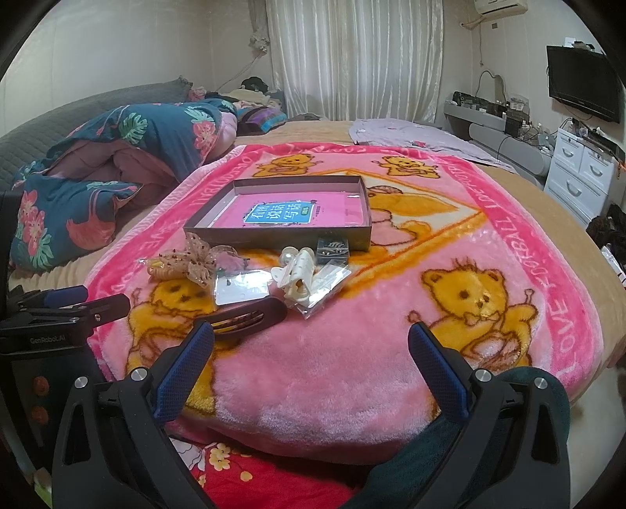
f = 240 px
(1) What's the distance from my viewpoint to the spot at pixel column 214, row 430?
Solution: 23.2 cm.
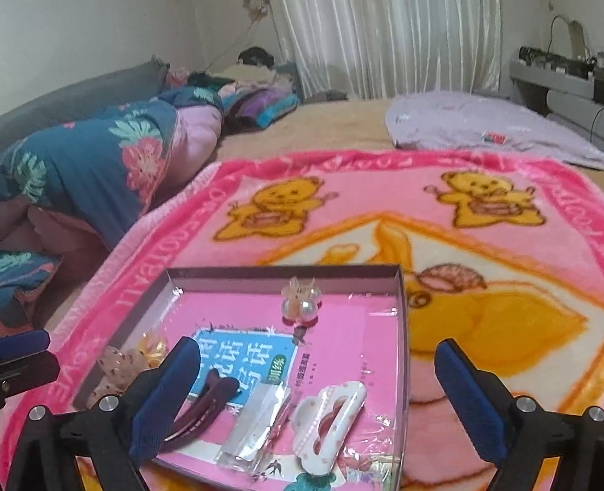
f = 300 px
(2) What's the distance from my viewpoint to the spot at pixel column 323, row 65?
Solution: 228.7 cm.
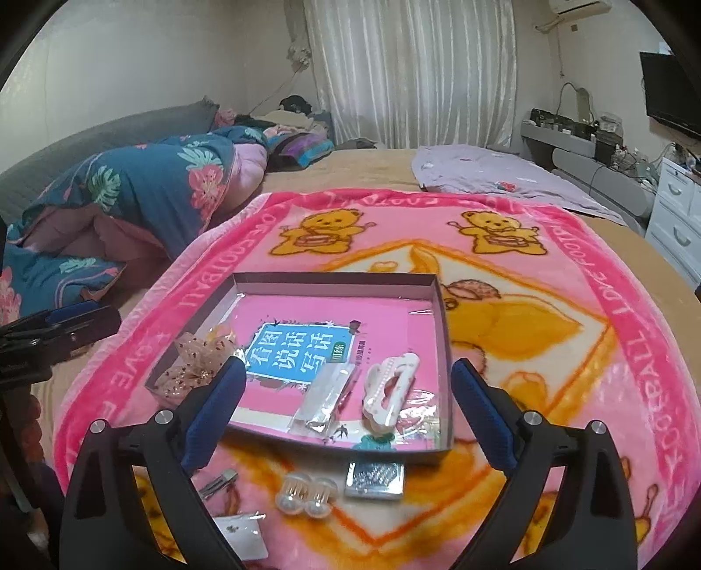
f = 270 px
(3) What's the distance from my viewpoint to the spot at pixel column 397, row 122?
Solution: 224.1 cm.
